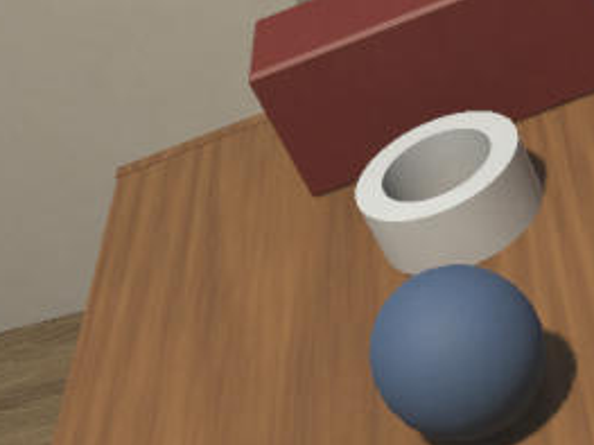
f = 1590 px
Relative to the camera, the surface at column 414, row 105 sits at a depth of 18.2 inches.
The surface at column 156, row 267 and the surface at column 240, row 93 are 62.0 inches apart.
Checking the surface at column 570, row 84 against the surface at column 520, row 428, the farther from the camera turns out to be the surface at column 570, row 84.
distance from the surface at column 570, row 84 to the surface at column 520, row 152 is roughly 1.9 inches
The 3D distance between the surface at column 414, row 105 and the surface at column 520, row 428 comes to 5.3 inches.
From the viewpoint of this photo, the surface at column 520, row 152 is 16.5 inches away.
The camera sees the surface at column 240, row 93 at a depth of 81.0 inches.
